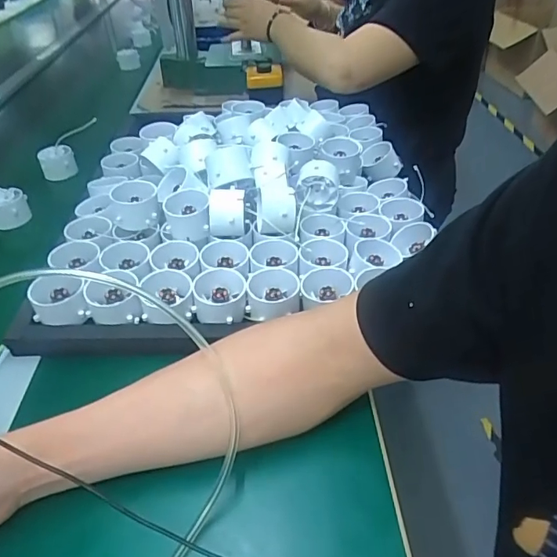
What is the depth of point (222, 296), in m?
0.459
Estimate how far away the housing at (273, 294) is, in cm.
47.1
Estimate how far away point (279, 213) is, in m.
0.507
